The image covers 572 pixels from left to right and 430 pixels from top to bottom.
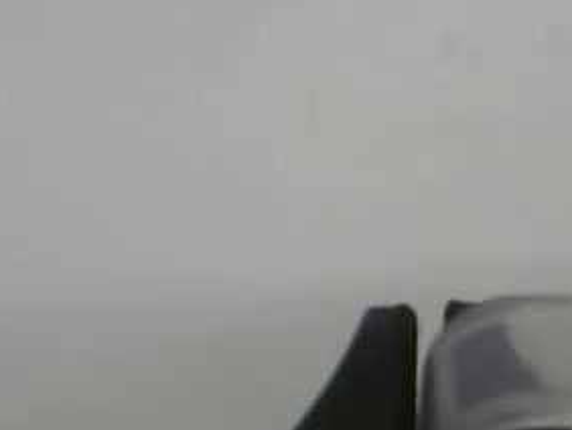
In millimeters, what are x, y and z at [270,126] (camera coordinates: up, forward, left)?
(21, 256, 4)

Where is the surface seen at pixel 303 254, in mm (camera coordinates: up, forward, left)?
(-8, 225, -4)

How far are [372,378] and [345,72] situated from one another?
173 mm

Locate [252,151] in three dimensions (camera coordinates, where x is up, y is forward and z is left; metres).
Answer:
(0.015, 0.251, 0.008)

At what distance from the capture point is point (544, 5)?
0.887 ft

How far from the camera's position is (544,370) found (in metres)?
0.198

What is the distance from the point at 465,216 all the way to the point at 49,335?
0.089m

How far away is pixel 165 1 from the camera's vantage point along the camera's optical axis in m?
0.301

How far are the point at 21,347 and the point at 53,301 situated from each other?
0.47 inches

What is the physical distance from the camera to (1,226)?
0.248 meters

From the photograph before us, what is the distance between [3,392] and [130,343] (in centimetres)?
2.5

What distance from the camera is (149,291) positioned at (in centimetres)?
22.6

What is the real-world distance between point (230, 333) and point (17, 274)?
0.052 m

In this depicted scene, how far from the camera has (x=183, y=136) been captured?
25.9cm

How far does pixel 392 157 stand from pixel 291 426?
0.072 meters

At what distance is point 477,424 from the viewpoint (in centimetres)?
9.3

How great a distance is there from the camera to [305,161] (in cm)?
24.6

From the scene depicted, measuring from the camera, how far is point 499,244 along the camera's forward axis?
0.217 m
